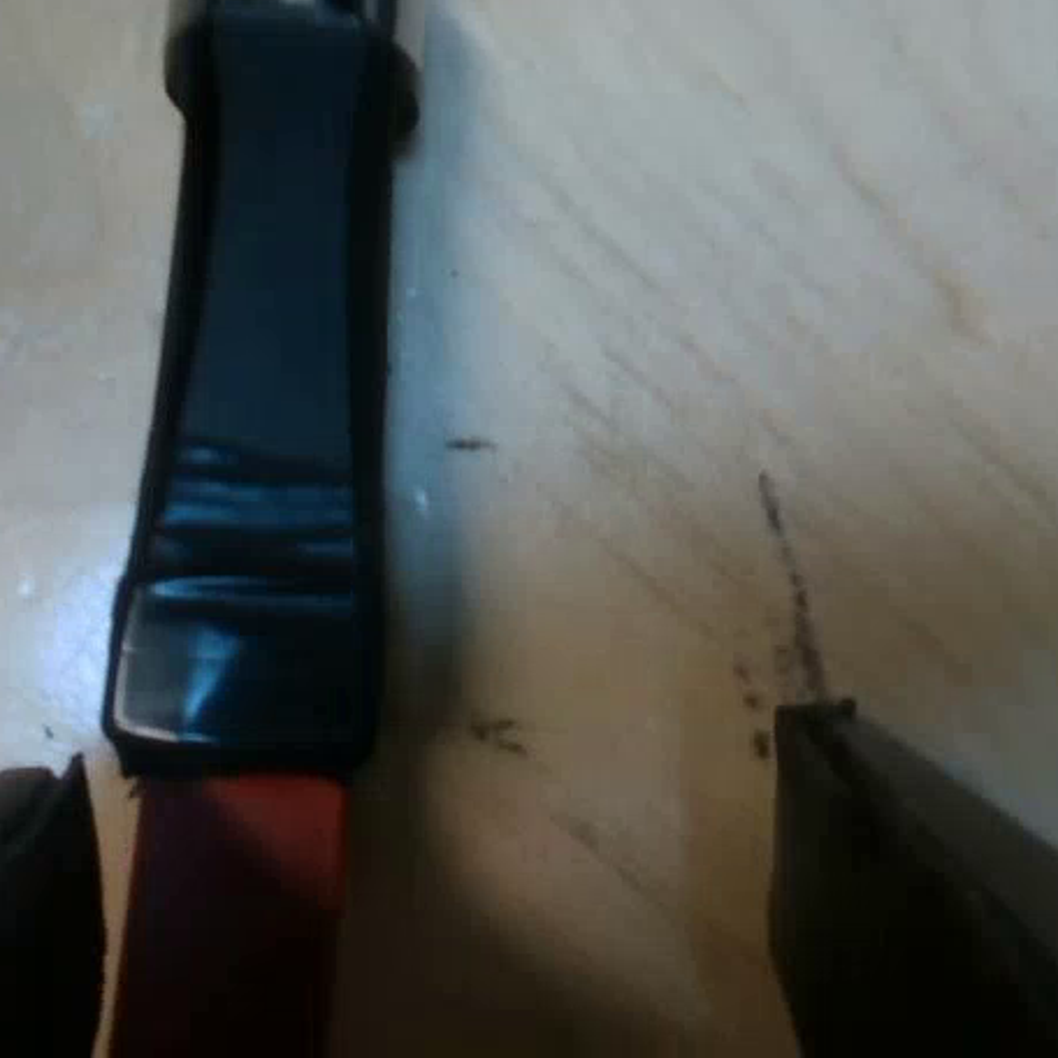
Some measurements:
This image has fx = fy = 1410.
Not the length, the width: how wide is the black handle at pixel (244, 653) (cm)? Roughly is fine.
Around 2 cm across.
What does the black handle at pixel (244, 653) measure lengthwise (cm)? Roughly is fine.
Estimated 7 cm.
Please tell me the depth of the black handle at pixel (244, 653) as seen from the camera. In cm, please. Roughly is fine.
I'd estimate 13 cm.
